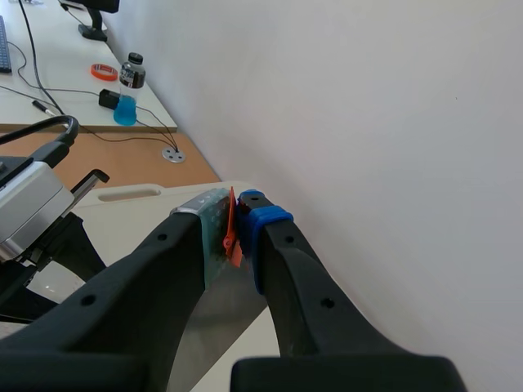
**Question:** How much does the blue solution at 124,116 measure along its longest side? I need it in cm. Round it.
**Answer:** Probably 9 centimeters.

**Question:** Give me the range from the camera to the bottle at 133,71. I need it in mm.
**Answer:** 909 millimeters from the camera.

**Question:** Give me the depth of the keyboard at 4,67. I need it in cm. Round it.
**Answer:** Around 95 centimeters.

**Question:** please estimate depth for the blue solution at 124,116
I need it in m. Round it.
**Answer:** Approximately 1.00 meters.

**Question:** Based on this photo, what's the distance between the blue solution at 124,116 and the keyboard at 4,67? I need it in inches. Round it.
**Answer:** Approximately 15 inches.

